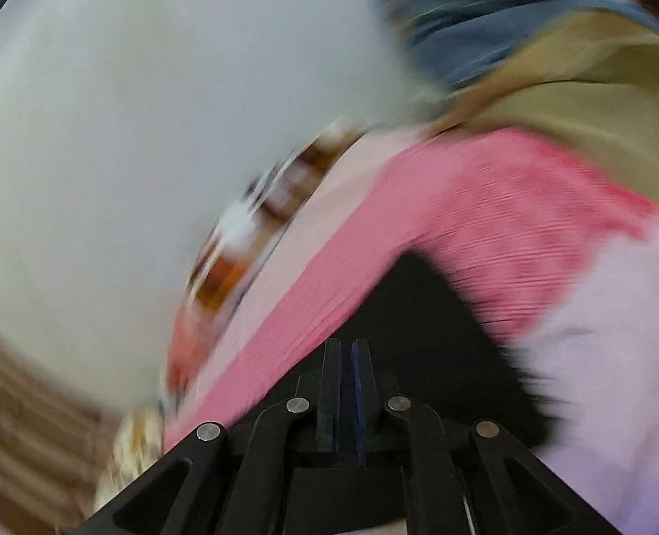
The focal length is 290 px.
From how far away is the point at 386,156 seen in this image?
379mm

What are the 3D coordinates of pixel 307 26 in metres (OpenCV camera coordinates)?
(-0.060, -0.563, 0.497)

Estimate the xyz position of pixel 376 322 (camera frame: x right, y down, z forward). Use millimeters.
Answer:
(40, 47, 241)

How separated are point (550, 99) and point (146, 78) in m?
0.800

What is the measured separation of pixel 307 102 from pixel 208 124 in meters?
0.241

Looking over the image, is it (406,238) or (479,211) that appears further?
(406,238)

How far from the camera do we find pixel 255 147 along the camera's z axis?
63.7 cm

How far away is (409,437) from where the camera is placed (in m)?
0.063

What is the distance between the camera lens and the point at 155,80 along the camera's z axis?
1.629ft

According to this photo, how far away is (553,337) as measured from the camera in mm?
112

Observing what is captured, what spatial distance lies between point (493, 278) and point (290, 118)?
611 millimetres

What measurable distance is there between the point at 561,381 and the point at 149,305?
3.289ft

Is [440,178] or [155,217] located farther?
[155,217]

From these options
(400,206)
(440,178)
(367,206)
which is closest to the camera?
(440,178)

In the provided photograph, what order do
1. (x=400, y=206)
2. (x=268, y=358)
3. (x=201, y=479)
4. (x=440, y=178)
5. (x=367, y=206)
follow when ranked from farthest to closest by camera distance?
(x=268, y=358)
(x=367, y=206)
(x=400, y=206)
(x=440, y=178)
(x=201, y=479)

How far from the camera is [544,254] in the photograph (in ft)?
0.442

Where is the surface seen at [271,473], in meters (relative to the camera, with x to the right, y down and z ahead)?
(-0.014, 0.047, 0.052)

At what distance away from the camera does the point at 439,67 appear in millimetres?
397

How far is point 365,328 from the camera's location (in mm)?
249

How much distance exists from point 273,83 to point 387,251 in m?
0.538

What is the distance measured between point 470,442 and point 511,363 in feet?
0.293

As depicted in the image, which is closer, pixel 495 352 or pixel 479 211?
pixel 495 352

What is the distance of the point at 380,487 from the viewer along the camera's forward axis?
0.143m
